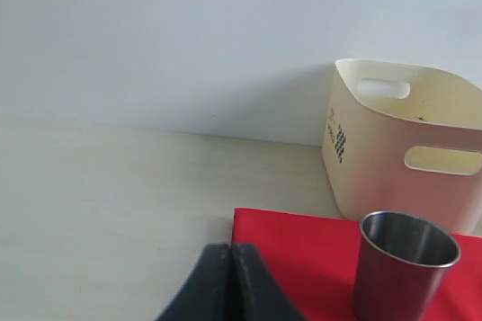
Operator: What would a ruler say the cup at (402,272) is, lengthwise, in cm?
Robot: 9.9 cm.
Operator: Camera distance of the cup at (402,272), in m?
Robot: 0.326 m.
